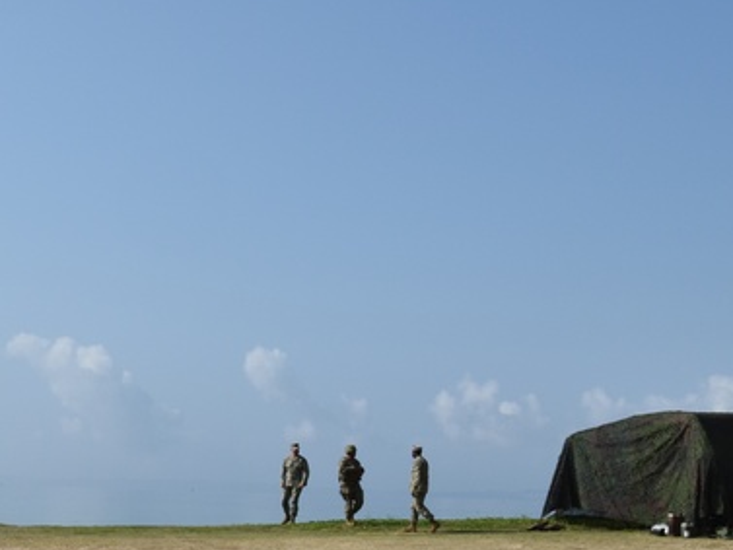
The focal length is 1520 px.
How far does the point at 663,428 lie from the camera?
100 feet

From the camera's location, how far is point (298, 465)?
3111cm

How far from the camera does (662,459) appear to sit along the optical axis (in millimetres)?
30366

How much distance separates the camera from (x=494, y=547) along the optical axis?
25308 millimetres

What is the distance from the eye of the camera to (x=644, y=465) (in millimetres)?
30618

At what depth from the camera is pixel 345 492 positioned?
30.1 m

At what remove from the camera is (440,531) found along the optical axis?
28.8 m

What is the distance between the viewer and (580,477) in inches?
1246

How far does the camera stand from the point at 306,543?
25871mm
